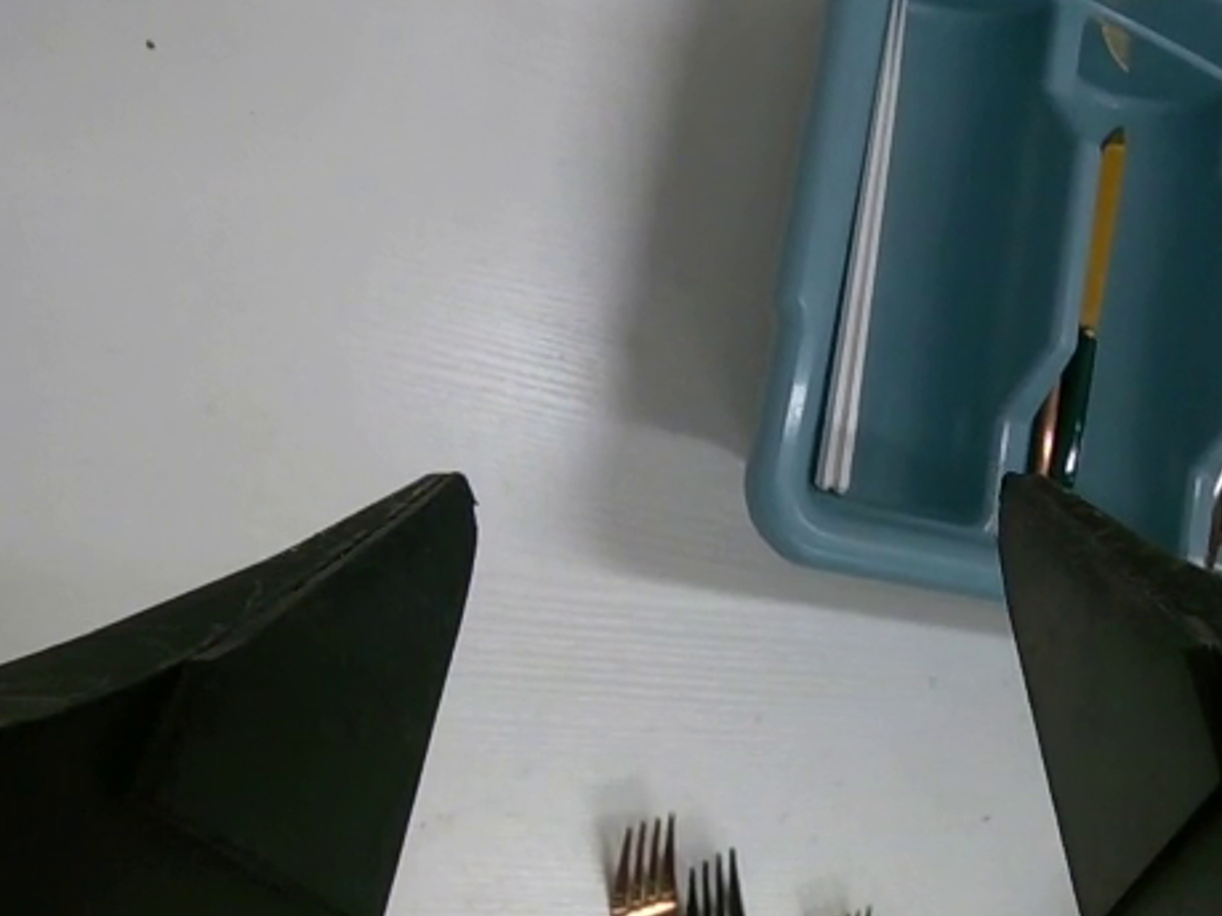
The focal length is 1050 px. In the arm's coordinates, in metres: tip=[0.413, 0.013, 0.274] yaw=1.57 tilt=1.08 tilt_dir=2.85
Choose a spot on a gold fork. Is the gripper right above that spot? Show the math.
Gold fork: at (645, 880)
Where the gripper would land: (415, 504)
Offset right in the image ~ 0.091 m
Offset up in the image ~ -0.146 m
Image right, in the arm's axes = (cos(yaw), sin(yaw)) = (cos(1.57), sin(1.57)) = (0.001, 1.000)
Image up, in the arm's axes = (-sin(yaw), cos(yaw)) = (-1.000, 0.001)
Move = offset right * image right + offset up * image up = 0.091 * (0.001, 1.000) + (-0.146) * (-1.000, 0.001) = (0.146, 0.091) m
New position = tip + move = (0.413, 0.013) + (0.146, 0.091) = (0.559, 0.104) m
Distance to move = sqrt(0.146**2 + 0.091**2) = 0.172 m
Lined up (within 0.02 m)? 0.172 >= 0.02, so no
